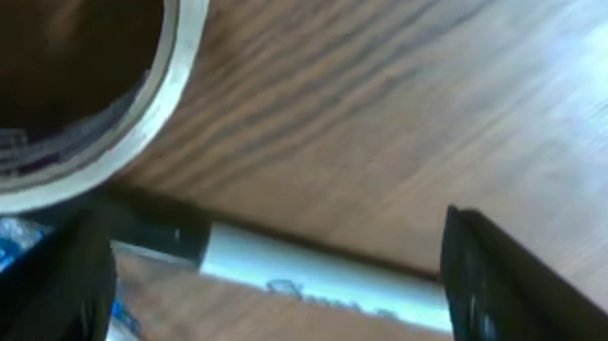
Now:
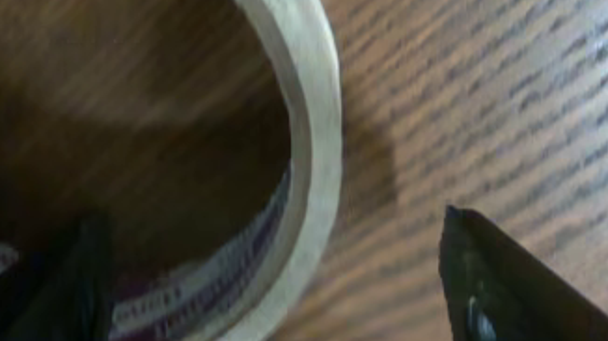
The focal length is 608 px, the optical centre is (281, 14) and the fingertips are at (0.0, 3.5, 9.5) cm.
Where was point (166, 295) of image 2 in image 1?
[62, 139]
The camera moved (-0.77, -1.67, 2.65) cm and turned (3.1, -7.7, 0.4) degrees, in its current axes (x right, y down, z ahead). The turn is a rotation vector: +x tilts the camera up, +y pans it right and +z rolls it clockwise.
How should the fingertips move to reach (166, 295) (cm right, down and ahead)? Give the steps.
Same point in image 1: (62, 139)
Lens distortion: small
Corrected for the turn = (62, 139) rotated by (-3.1, 7.7, -0.4) degrees = (149, 170)
Shift in y = 170 - 295 = -125 px
Pixels from centre = 170 - 14 = 156 px
Depth = (focal length * move down - pixels from centre * move ahead) / shift = (608 * (-1.67) - 156 * 2.65) / (-125) = (-1015.36 - 413.4) / (-125) = -1428.76 / (-125) = 11.4 cm
Right of the camera = (x - centre x) * depth / focal length = (166 - 281) * 11.4 / 608 = -2.2 cm
Down from the camera = (y - centre y) * depth / focal length = (295 - 14) * 11.4 / 608 = 5.3 cm
Offset = (right, down, depth) - fingertips = (-2.2, 5.3, 11.4) - (0.0, 3.5, 9.5) = (-2.2, 1.8, 1.9) cm
Would the fingertips close on that exact spot? no
